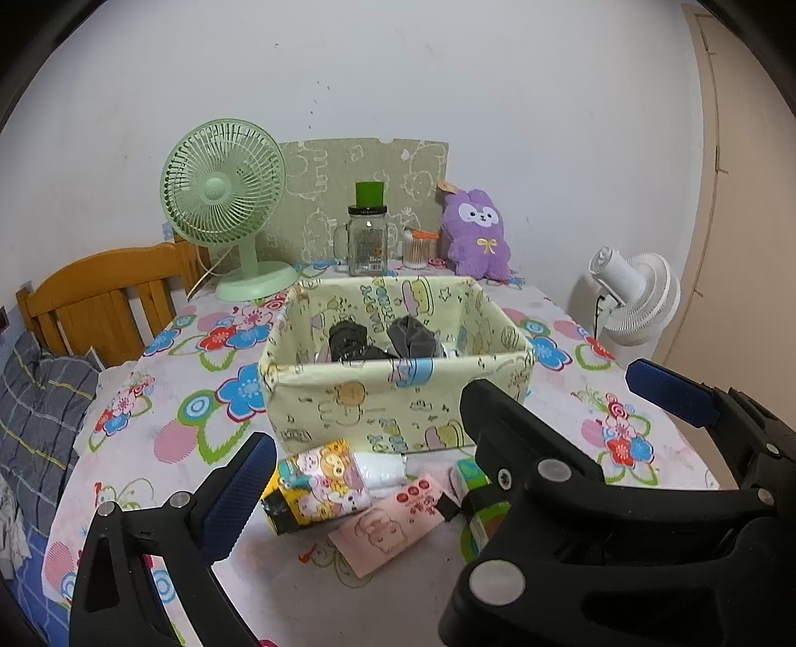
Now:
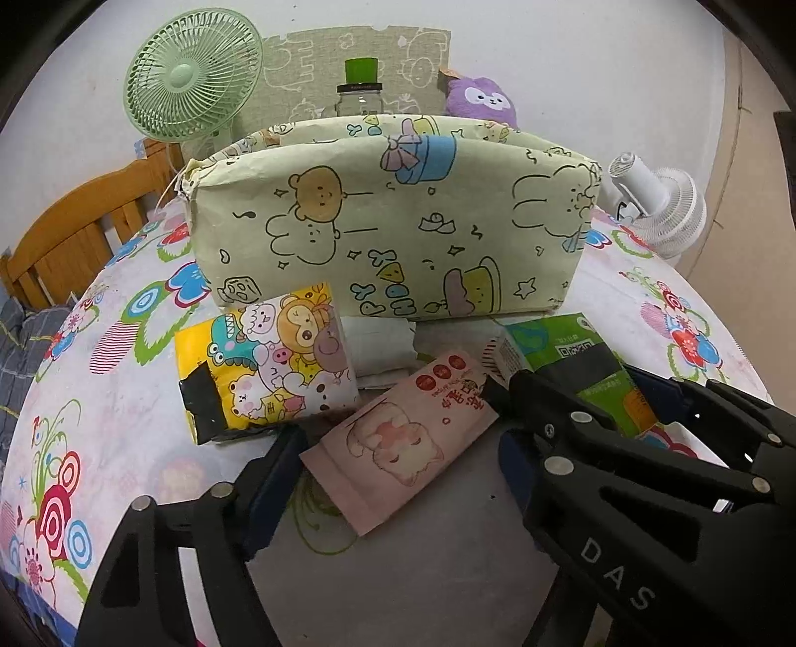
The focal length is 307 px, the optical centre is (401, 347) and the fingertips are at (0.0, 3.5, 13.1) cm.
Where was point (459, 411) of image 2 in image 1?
[419, 516]
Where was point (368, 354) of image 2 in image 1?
[377, 478]
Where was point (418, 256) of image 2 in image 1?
[409, 421]
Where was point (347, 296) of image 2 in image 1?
[364, 441]
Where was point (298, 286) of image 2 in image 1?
[332, 439]
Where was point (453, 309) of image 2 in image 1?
[432, 446]
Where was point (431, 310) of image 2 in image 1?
[417, 448]
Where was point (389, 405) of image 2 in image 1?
[379, 510]
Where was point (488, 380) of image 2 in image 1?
[442, 495]
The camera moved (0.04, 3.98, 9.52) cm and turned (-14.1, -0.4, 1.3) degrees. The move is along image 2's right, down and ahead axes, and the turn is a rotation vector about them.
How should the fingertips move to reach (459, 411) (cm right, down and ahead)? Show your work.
Same point in image 1: (419, 516)
Lens distortion: too large to triangulate
Depth by eye ~ 12.1 cm
Right of the camera = (x - centre x) * depth / focal length = (459 - 401) * 12.1 / 307 = 2.3 cm
Down from the camera = (y - centre y) * depth / focal length = (411 - 347) * 12.1 / 307 = 2.5 cm
From the fingertips = (right, down, depth) - fingertips = (2.3, 2.5, 12.1) - (0.0, 3.5, 13.1) = (2.3, -1.0, -1.0) cm
Would the fingertips close on that exact spot? maybe
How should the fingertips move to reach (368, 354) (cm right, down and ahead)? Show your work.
Same point in image 1: (377, 478)
Lens distortion: too large to triangulate
Depth by eye ~ 13.7 cm
Right of the camera = (x - centre x) * depth / focal length = (368 - 401) * 13.7 / 307 = -1.5 cm
Down from the camera = (y - centre y) * depth / focal length = (354 - 347) * 13.7 / 307 = 0.3 cm
From the fingertips = (right, down, depth) - fingertips = (-1.5, 0.3, 13.7) - (0.0, 3.5, 13.1) = (-1.5, -3.2, 0.6) cm
Would the fingertips close on that exact spot? no
